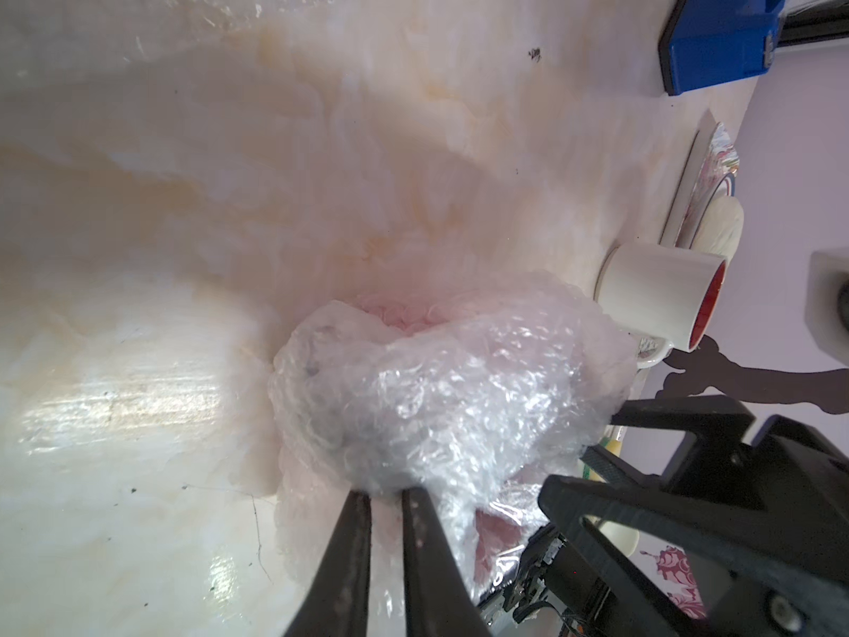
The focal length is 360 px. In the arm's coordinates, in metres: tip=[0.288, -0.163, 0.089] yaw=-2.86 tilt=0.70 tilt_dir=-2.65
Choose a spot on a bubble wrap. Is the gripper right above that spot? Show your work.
Bubble wrap: pixel (460, 401)
Going straight down, the gripper lands at: (380, 510)
Gap right in the picture ~ 0.032 m
Gap up in the picture ~ 0.019 m
Picture right, in the arm's axes = (cos(yaw), sin(yaw)) = (cos(-2.86), sin(-2.86)) = (-0.961, -0.278)
Picture up, in the arm's axes = (-sin(yaw), cos(yaw)) = (0.278, -0.961)
Move = gap right * picture right + gap up * picture up = 0.032 * (-0.961, -0.278) + 0.019 * (0.278, -0.961) = (-0.025, -0.027) m
New position = tip + move = (0.288, -0.163) + (-0.025, -0.027) = (0.263, -0.190) m
Length of the move = sqrt((-0.025)**2 + (-0.027)**2) = 0.037 m
Lined up (within 0.02 m)? 0.037 >= 0.02, so no
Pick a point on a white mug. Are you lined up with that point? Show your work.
White mug: pixel (659, 286)
Going straight down, the gripper lands at: (380, 510)
Gap right in the picture ~ 0.329 m
Gap up in the picture ~ -0.006 m (as if seen from straight overhead; perspective puts the point's pixel above the landing spot)
Picture right, in the arm's axes = (cos(yaw), sin(yaw)) = (cos(-2.86), sin(-2.86)) = (-0.961, -0.278)
Picture up, in the arm's axes = (-sin(yaw), cos(yaw)) = (0.278, -0.961)
Move = gap right * picture right + gap up * picture up = 0.329 * (-0.961, -0.278) + (-0.006) * (0.278, -0.961) = (-0.318, -0.086) m
New position = tip + move = (0.288, -0.163) + (-0.318, -0.086) = (-0.030, -0.249) m
Length of the move = sqrt((-0.318)**2 + (-0.086)**2) = 0.329 m
Lined up (within 0.02 m)? 0.329 >= 0.02, so no
